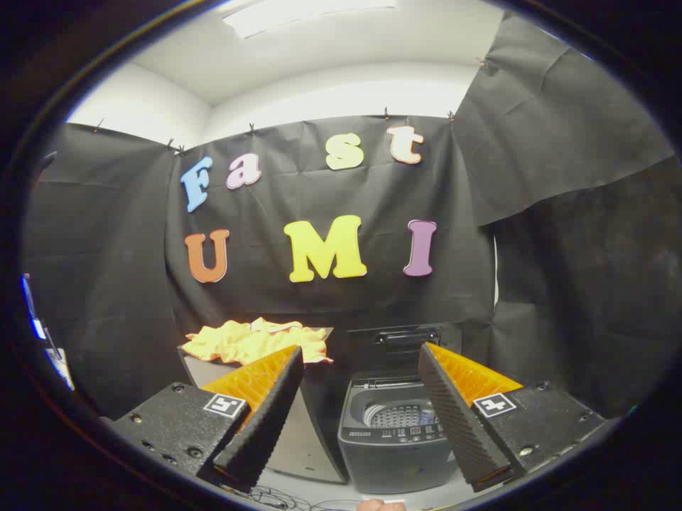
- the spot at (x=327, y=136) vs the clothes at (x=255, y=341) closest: clothes at (x=255, y=341)
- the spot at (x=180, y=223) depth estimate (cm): 107.1
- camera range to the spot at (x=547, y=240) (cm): 54.0
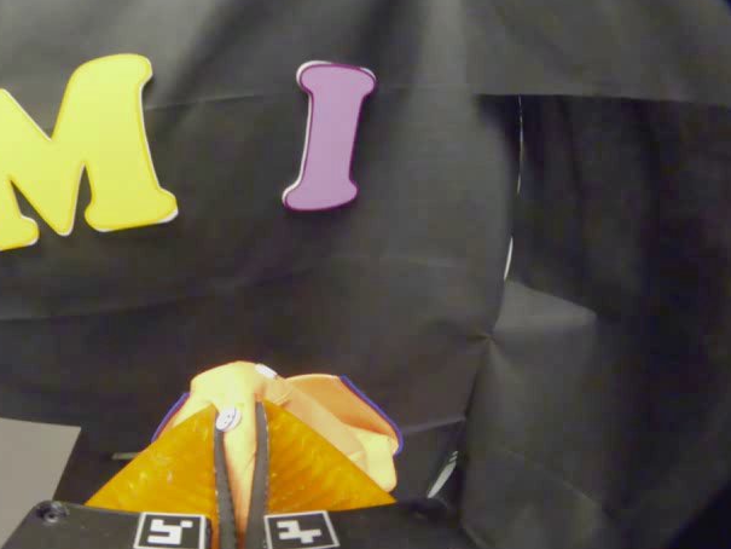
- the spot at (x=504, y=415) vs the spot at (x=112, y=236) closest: spot at (x=112, y=236)
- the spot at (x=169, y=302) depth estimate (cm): 61.8
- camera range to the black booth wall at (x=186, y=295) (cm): 62.4
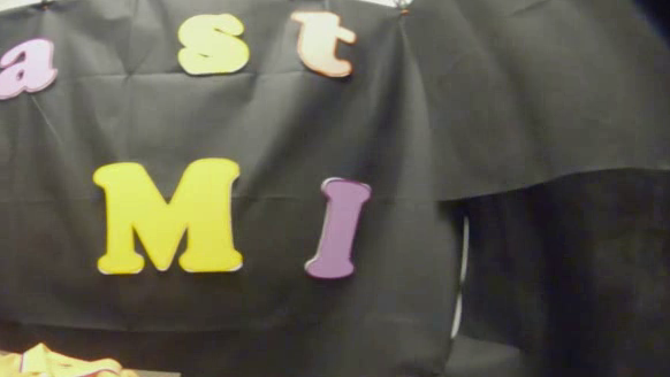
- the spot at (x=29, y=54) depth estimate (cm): 71.0
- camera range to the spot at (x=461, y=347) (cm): 91.6
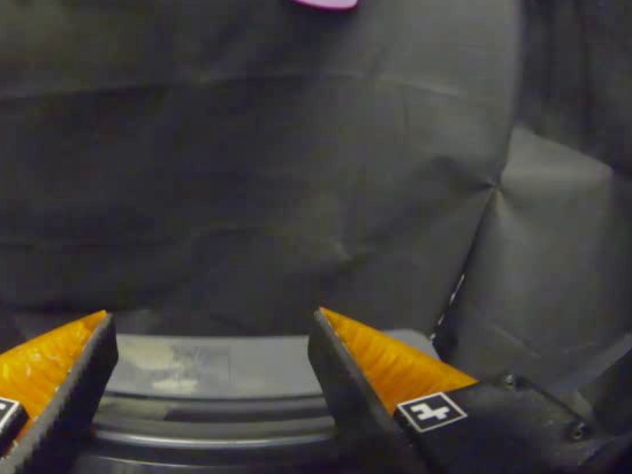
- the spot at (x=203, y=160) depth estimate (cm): 57.3
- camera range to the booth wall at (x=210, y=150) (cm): 56.4
